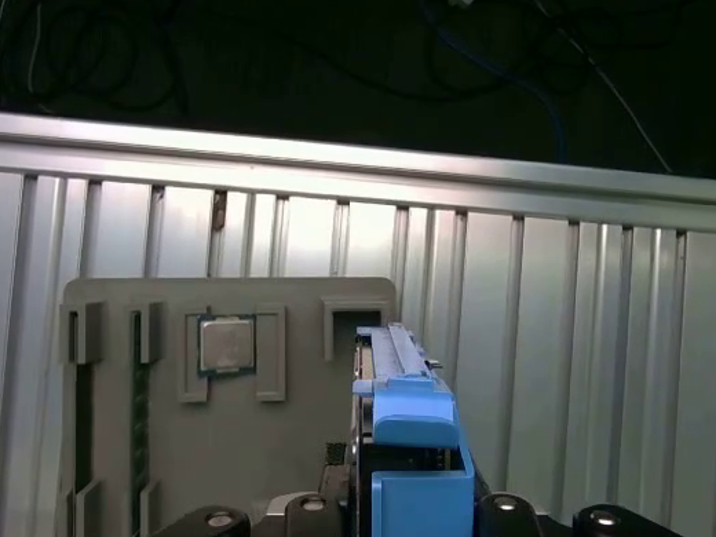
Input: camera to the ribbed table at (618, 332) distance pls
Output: 364 millimeters
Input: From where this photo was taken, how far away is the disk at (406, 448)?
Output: 119 millimeters
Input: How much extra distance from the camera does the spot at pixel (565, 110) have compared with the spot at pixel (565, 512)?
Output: 823 millimeters
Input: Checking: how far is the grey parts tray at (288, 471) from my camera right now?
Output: 343 millimeters
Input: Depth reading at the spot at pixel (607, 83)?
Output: 1183 millimeters
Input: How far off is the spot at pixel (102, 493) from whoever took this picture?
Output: 333 millimeters
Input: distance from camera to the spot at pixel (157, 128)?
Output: 348 millimeters
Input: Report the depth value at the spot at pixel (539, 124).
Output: 1181 millimeters
